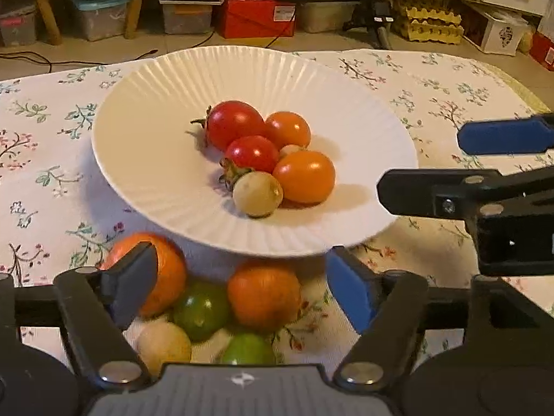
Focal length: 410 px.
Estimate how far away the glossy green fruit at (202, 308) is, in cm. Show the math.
True size ≈ 2.6 cm
Edges: (185, 290), (222, 328)
Size in pixels = √((222 - 185)² + (328 - 290)²) = 53 px
Depth = focal length · true size / size in pixels = 410 · 2.6 / 53 = 20.1 cm
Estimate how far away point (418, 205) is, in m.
0.143
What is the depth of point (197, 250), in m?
0.235
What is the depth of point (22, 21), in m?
1.036
